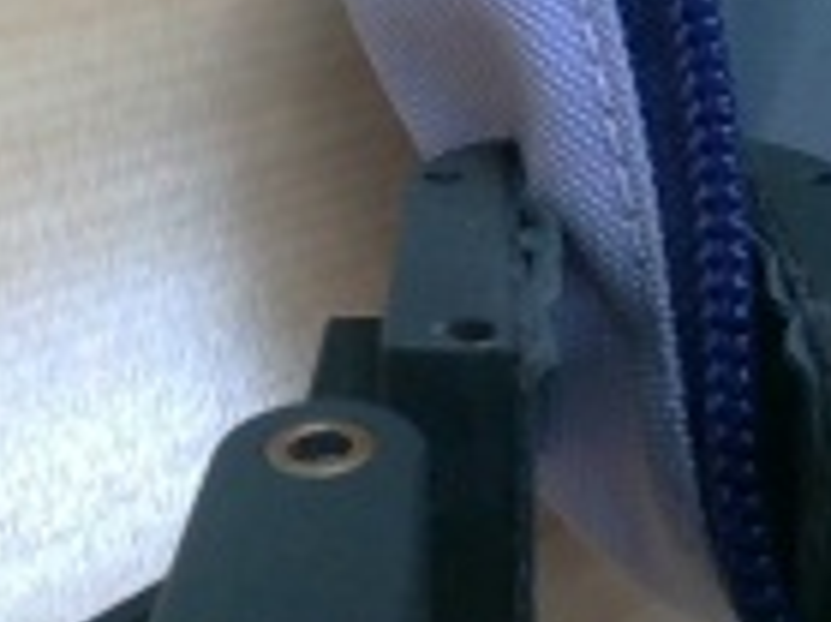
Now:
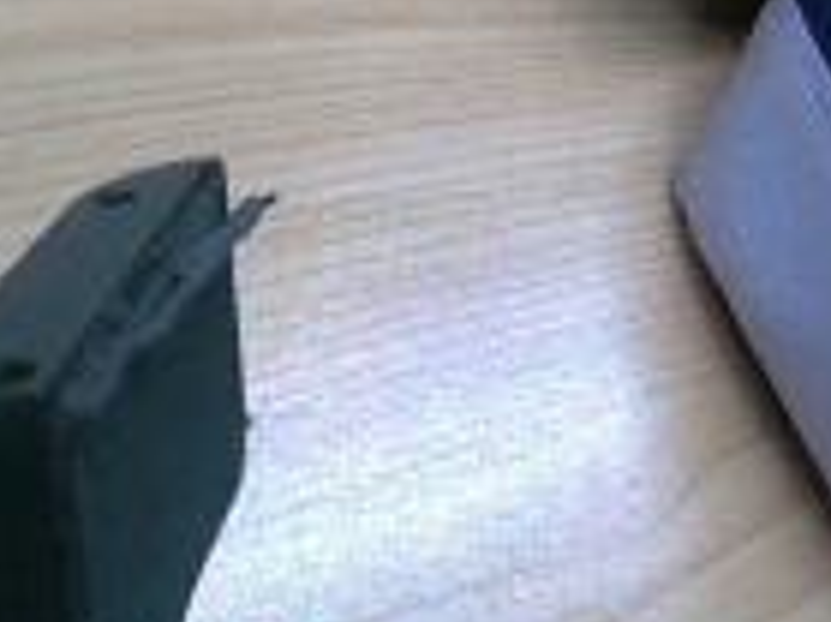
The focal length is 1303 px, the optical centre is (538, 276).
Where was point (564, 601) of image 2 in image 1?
out of view
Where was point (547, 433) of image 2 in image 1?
[119, 491]
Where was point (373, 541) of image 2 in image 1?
out of view
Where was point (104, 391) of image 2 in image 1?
on the gripper
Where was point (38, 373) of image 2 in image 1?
on the gripper
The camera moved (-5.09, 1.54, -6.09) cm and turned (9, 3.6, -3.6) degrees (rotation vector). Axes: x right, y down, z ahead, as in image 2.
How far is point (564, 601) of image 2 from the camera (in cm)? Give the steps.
Same point in image 1: out of view, so can't triangulate
Estimated depth ≈ 16.6 cm
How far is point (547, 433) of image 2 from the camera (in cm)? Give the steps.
Same point in image 1: (119, 491)
Lens distortion: small
With the camera's turn undone = (119, 491) rotated by (-9, -3.6, 3.6) degrees = (-12, 685)
Shift in x = -12 - 547 = -559 px
Pixels from centre = -12 - 538 = -550 px
Depth = (focal length · move right - pixels from centre · move ahead) / shift = (1303 · (-5.09) - (-550) · (-6.09)) / (-559) = (-6632.27 - 3349.5) / (-559) = -9981.77 / (-559) = 17.9 cm
